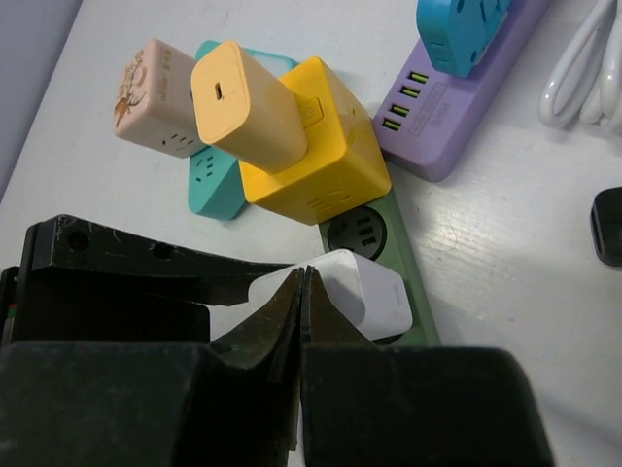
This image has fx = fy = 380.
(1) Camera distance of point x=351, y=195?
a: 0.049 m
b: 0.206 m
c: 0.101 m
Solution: b
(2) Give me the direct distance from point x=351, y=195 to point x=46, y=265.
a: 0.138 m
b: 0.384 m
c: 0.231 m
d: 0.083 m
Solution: a
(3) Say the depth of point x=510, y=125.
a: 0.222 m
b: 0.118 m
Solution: a
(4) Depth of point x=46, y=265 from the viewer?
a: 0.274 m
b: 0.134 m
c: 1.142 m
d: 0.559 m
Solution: b
